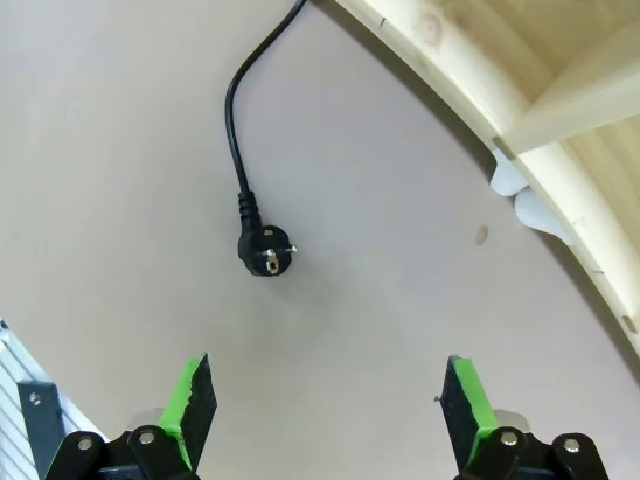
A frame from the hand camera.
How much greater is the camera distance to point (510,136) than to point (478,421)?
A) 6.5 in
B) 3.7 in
A
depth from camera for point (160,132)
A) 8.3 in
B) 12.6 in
B
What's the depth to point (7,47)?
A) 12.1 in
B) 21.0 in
A
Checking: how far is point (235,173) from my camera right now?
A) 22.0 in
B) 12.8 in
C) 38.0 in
B
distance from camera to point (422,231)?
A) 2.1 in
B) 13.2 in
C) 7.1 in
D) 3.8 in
B
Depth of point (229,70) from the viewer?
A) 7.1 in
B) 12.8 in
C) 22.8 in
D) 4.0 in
B
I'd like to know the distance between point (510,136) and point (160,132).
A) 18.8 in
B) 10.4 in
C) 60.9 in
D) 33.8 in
B
